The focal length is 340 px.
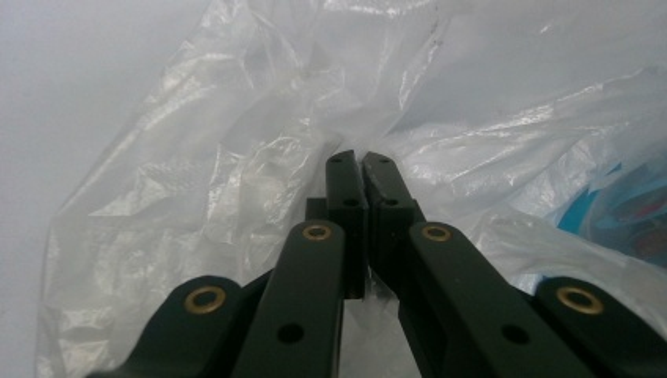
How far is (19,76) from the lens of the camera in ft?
0.36

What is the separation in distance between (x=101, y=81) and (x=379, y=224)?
107mm

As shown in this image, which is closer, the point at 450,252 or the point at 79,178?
the point at 450,252

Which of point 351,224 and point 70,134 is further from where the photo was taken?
point 70,134

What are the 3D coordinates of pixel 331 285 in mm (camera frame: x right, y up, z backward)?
(0, -17, -61)

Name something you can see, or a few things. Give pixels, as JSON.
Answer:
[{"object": "clear plastic bag", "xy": [236, 181]}]

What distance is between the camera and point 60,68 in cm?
11.4

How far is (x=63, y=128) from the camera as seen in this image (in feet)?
0.35

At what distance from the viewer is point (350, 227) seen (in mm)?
84

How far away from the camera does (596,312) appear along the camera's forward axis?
2.23 inches

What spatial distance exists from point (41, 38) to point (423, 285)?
147 mm

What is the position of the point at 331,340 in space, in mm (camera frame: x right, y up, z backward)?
(0, -23, -51)

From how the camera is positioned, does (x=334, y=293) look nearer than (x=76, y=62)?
Yes

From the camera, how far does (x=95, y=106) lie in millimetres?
112

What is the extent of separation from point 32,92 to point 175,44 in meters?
0.05

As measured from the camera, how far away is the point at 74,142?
0.11 meters

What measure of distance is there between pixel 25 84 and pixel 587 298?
16.2 cm

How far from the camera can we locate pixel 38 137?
0.344 ft
